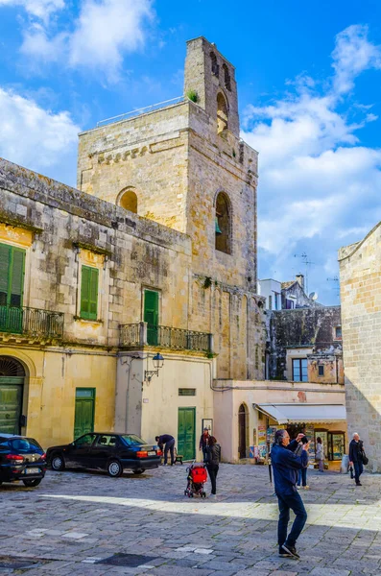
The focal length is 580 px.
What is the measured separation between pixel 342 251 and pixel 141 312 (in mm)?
7714

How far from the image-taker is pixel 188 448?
69.2ft

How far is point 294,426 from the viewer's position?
1059 inches

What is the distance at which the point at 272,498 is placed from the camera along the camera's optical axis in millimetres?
12531

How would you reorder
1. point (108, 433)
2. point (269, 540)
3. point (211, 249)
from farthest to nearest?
point (211, 249) → point (108, 433) → point (269, 540)

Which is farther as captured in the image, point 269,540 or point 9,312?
point 9,312

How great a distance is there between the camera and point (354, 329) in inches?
705

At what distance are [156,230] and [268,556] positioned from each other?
54.0 ft

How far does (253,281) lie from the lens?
29547 mm

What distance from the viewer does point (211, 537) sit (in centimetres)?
878

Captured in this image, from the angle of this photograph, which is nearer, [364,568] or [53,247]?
[364,568]

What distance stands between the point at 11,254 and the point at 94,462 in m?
6.43

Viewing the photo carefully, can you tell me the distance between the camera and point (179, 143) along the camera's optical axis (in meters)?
25.7

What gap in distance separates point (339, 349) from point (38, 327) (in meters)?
21.6

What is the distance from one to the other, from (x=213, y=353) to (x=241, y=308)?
5.32 m

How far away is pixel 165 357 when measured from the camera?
67.3ft

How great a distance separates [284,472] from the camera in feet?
24.7

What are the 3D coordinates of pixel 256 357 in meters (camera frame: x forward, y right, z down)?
(28.78, 3.29, 3.46)

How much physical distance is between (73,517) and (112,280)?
37.5ft

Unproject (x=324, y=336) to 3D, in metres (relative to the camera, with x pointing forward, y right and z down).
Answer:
(35.12, 8.15, 2.94)

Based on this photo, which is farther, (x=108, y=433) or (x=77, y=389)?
(x=77, y=389)

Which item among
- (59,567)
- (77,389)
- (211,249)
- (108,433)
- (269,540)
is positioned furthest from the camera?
(211,249)

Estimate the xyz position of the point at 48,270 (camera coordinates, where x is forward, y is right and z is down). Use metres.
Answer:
(18.17, -4.46, -0.56)
